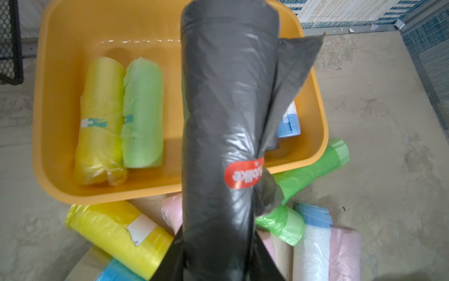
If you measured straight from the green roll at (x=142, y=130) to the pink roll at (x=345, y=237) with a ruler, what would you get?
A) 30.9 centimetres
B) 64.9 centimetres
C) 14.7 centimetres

A) 30.9 centimetres

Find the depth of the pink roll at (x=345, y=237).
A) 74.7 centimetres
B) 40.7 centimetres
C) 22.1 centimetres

C) 22.1 centimetres

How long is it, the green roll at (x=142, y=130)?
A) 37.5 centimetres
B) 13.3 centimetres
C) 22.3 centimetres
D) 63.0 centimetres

B) 13.3 centimetres

